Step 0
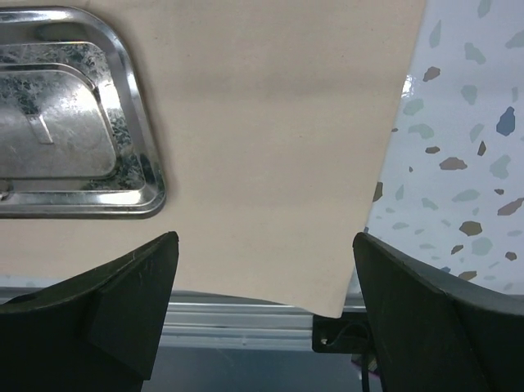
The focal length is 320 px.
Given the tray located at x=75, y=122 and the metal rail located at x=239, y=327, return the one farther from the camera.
metal rail
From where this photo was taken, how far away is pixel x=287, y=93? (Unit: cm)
22.3
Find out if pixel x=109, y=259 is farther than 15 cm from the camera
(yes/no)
yes
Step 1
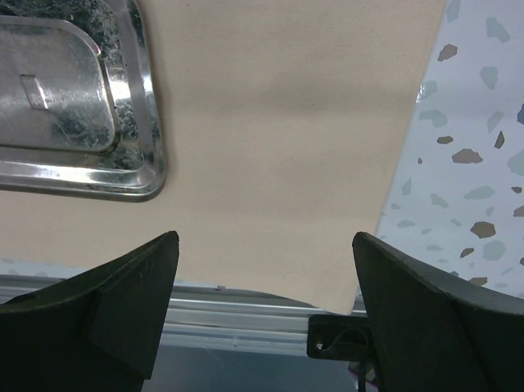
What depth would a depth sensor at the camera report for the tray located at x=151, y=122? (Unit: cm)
23.0
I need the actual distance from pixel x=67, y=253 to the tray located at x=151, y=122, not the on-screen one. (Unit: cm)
18.4
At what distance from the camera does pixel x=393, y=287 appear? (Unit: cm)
10.3
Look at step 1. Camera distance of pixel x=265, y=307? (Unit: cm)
34.3
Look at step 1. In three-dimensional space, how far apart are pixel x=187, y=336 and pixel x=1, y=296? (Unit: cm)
22.2
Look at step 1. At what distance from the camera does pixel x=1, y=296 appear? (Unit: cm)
37.4
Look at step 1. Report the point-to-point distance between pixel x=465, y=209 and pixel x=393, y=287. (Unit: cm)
18.9
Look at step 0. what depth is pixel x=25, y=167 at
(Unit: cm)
26.9
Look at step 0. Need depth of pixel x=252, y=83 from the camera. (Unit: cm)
22.0
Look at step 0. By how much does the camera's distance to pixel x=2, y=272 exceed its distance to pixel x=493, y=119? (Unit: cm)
12.9
